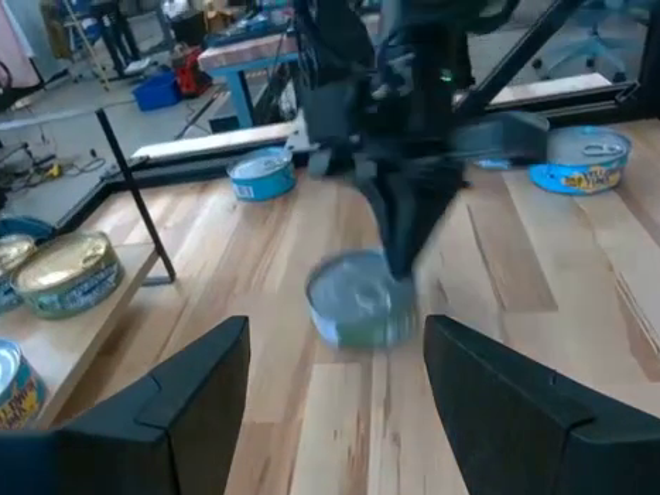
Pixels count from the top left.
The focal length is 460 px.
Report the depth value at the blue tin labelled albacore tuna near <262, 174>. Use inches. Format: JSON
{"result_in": 22.0}
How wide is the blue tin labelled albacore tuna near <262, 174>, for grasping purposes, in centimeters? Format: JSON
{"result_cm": 7.9}
